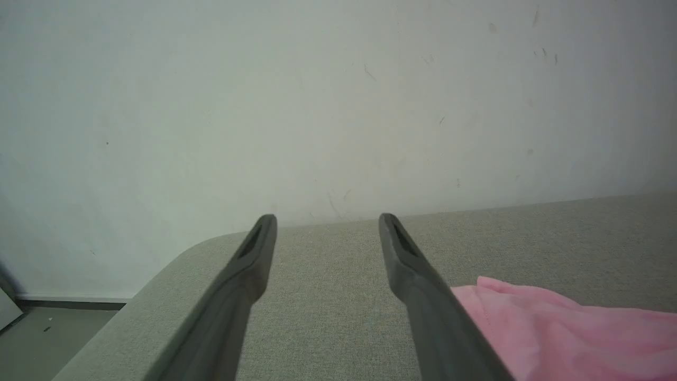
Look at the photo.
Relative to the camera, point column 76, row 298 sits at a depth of 1011mm.
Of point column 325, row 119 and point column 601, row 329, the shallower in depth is point column 601, row 329.
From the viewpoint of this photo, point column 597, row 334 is 161mm away.
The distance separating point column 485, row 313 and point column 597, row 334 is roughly 69mm.
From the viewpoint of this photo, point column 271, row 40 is 467mm away.
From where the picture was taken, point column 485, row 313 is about 196mm away.
